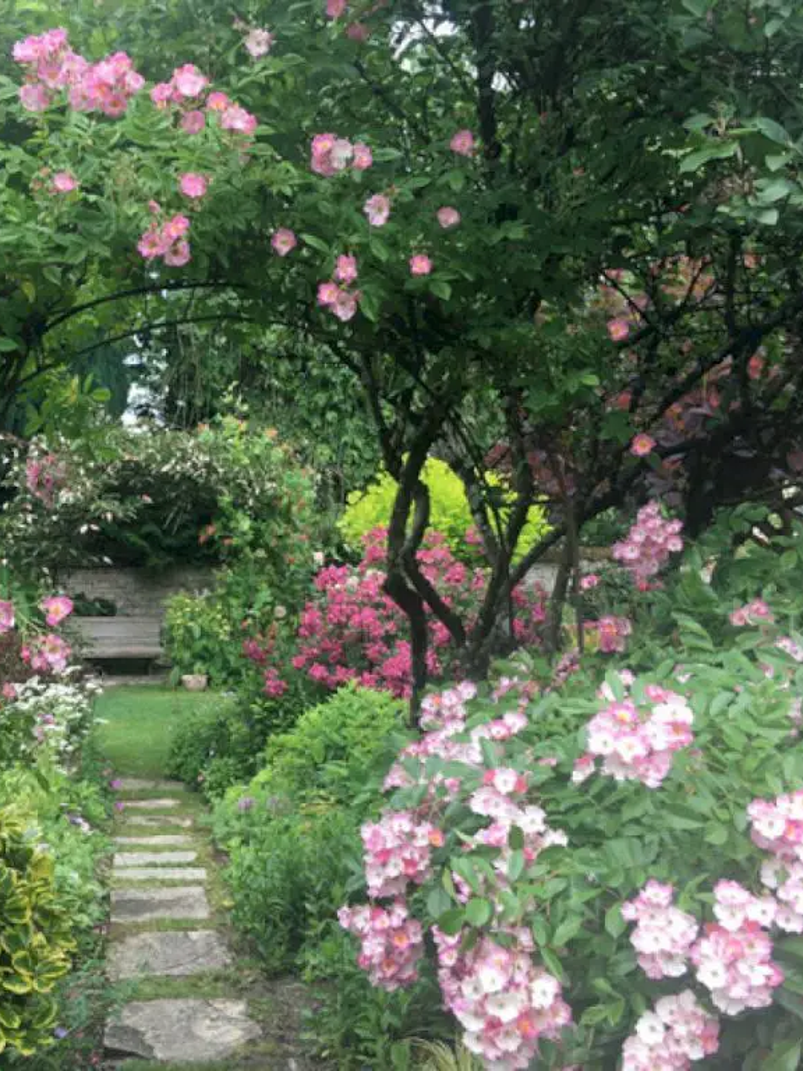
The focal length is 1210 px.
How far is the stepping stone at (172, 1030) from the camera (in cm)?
304.7
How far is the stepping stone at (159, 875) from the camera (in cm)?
428.1
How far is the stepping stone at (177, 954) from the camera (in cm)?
352.9
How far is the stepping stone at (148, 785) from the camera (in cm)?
578.9
